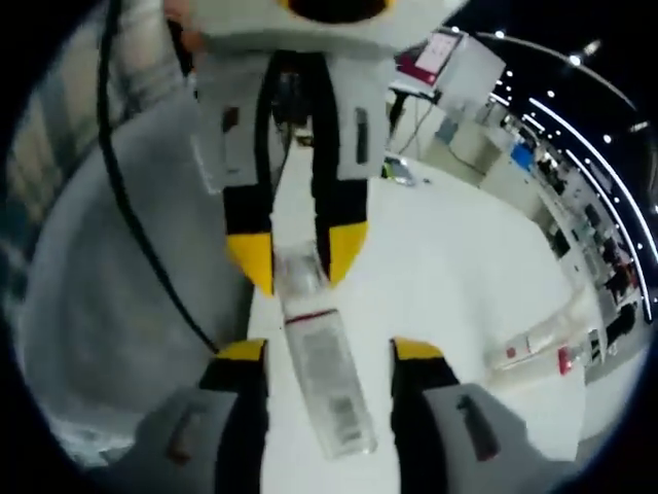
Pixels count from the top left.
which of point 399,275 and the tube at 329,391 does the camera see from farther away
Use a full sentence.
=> Comparing how far point 399,275 and the tube at 329,391 are from the camera, the farther is point 399,275.
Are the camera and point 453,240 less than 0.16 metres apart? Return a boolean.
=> False
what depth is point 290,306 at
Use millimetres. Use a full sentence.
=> In this image, the depth of point 290,306 is roughly 97 millimetres.
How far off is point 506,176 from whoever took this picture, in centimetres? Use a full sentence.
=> In camera coordinates, point 506,176 has a depth of 196.9 centimetres.
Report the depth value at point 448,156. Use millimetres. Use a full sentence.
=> From the lens, point 448,156 is about 2887 millimetres away.
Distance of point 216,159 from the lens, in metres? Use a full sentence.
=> The distance between the lens and point 216,159 is 0.074 metres.
